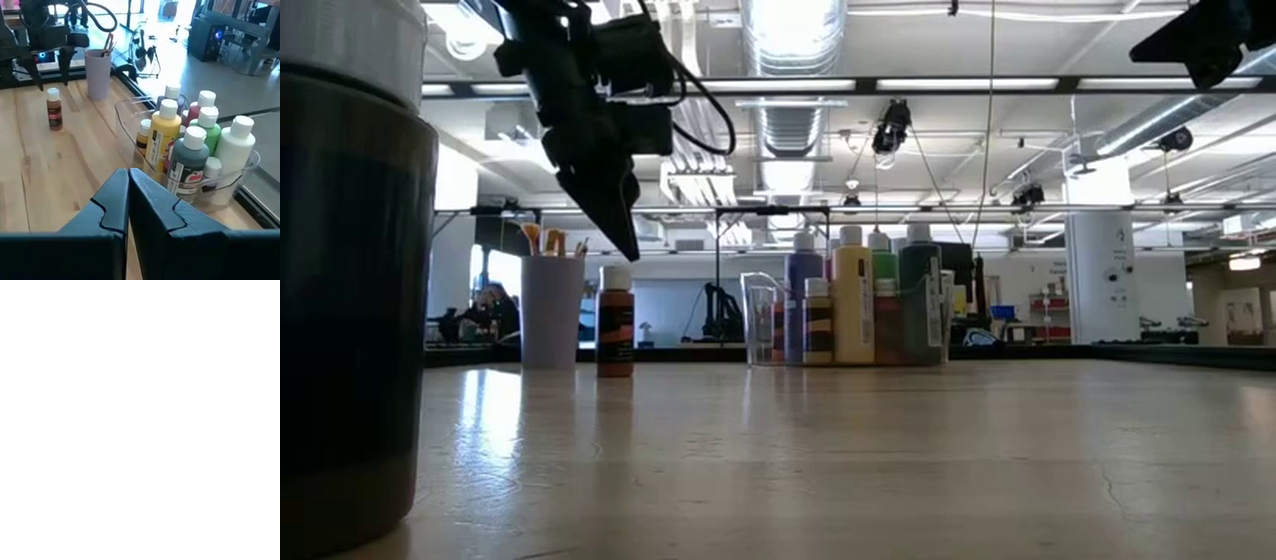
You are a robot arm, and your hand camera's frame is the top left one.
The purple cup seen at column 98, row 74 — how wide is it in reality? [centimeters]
Around 6.8 cm across.
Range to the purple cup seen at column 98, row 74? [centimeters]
70.0 cm.
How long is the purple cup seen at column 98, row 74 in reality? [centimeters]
About 14.2 cm, I think.
